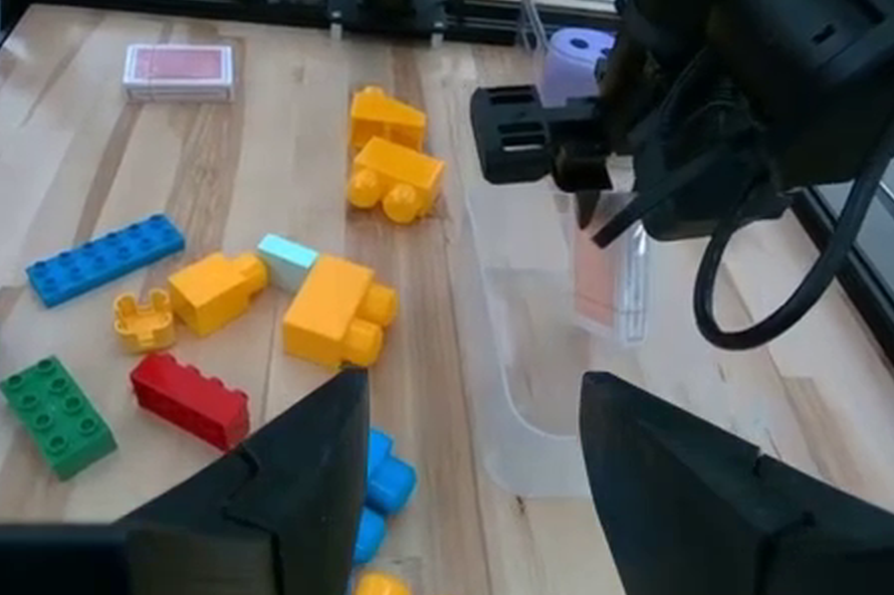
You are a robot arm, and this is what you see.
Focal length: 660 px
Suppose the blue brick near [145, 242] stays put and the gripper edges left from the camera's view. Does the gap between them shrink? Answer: yes
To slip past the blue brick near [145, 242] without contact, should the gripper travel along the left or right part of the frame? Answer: right
